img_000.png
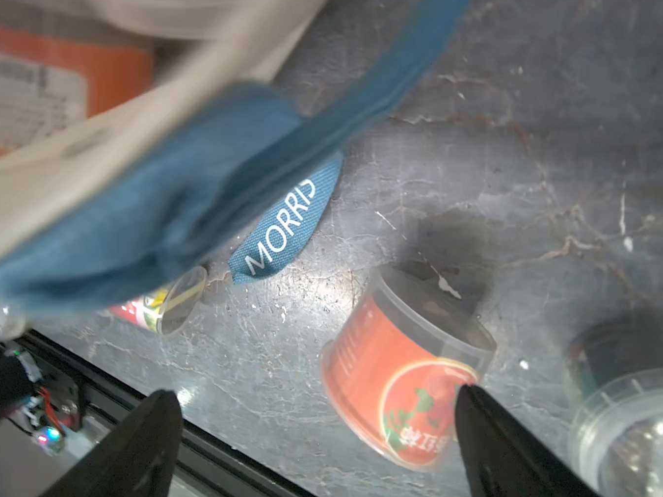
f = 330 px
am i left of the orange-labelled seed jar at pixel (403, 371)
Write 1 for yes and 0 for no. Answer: 1
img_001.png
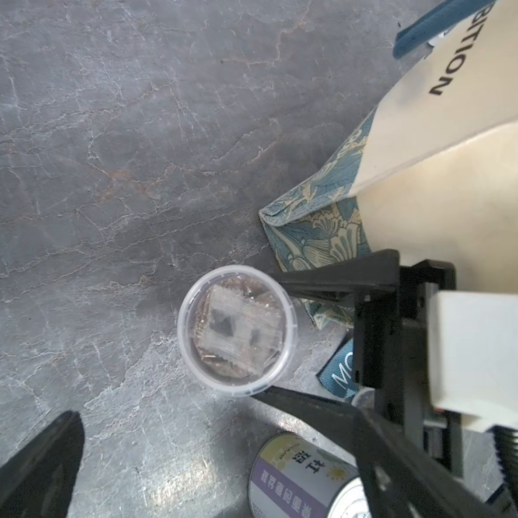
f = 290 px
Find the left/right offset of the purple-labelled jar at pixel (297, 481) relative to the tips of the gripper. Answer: Right 5.7cm
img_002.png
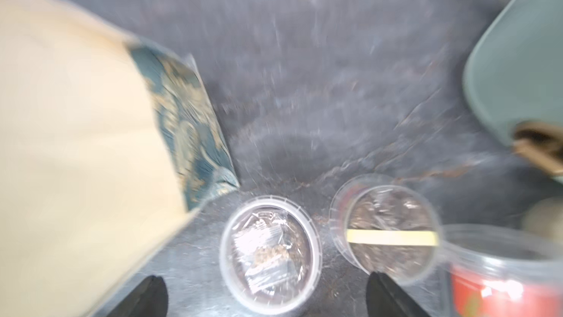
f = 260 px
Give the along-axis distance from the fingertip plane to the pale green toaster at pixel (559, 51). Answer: 7.4cm
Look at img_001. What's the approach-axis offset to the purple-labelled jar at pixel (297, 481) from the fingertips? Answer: 5.6cm
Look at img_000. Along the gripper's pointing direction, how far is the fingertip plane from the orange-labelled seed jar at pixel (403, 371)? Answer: 3.1cm
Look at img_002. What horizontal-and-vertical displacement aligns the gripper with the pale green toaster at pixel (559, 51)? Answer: Right 14.9cm and up 6.8cm
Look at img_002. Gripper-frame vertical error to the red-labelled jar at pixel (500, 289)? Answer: Down 4.7cm
